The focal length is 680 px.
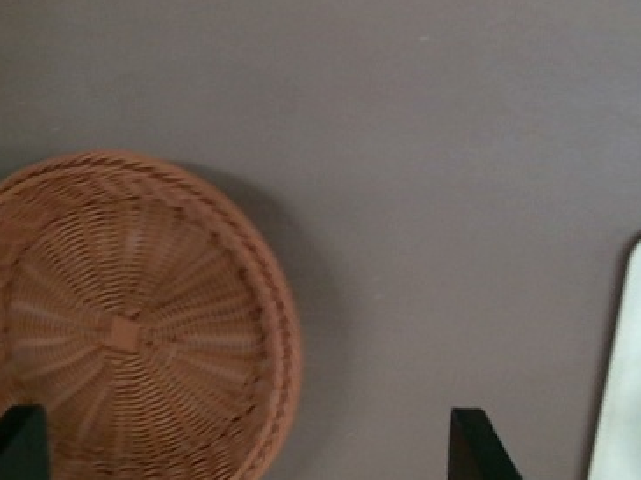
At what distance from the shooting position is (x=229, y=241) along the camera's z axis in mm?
506

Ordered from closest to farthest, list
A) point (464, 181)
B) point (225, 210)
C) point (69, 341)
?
point (225, 210)
point (464, 181)
point (69, 341)

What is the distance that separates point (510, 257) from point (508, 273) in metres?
0.012

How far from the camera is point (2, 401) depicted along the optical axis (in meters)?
0.555

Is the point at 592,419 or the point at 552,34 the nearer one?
the point at 552,34

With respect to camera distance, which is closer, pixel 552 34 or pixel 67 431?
pixel 552 34

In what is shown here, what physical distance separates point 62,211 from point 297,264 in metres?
0.191

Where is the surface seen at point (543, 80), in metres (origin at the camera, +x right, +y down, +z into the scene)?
(0.161, -0.116, 0.489)

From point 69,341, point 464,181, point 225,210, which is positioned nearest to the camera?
point 225,210

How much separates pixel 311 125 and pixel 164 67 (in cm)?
12.5

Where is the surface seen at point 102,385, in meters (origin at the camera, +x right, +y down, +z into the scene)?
(-0.176, 0.117, 0.555)

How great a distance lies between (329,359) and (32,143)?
297mm

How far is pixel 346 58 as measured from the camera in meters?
0.504

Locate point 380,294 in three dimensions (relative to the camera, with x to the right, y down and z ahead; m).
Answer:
(0.046, 0.041, 0.529)

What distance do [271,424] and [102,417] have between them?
0.157 metres

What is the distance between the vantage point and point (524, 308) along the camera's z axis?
51.7 cm

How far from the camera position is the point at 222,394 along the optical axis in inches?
21.35

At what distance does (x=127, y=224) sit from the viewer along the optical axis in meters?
0.530

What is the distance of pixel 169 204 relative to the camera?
517 millimetres

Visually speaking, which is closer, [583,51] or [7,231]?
[583,51]

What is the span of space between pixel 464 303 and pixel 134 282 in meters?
0.256

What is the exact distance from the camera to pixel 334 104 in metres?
0.511

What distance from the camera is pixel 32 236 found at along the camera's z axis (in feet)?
1.777
